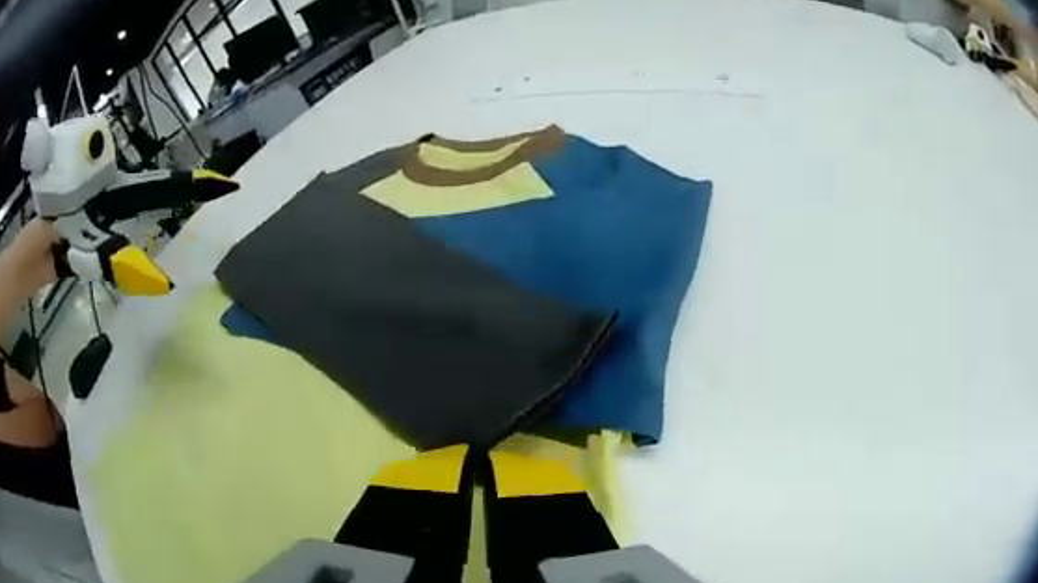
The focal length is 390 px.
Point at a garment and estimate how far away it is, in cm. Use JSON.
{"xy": [483, 291], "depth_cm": 18.0}
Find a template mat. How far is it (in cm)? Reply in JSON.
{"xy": [222, 457], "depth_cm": 16.7}
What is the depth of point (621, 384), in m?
0.12
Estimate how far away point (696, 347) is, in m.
0.13
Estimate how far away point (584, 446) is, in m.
0.12
